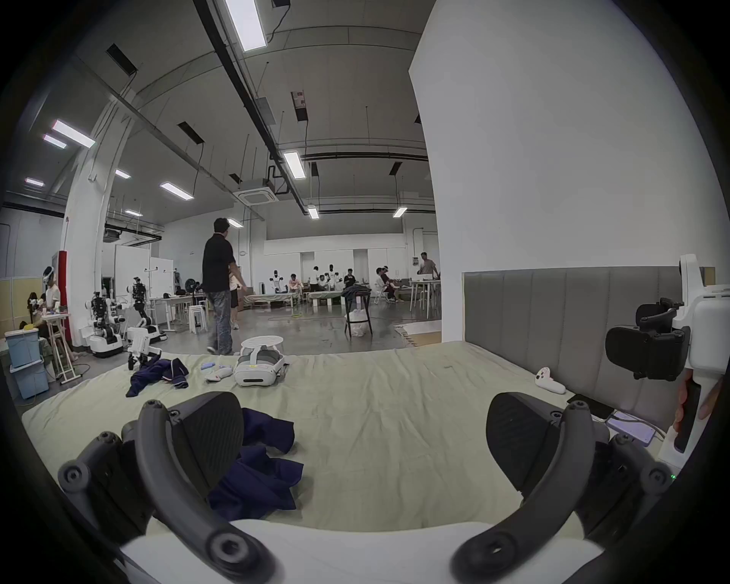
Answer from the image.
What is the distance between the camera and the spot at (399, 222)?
785 centimetres.

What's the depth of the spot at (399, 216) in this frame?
775 centimetres.

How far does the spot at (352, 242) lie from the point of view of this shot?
750 centimetres.

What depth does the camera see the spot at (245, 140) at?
461 centimetres.

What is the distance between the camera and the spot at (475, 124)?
85 centimetres.

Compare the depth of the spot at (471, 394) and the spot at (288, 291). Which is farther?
The spot at (288, 291).

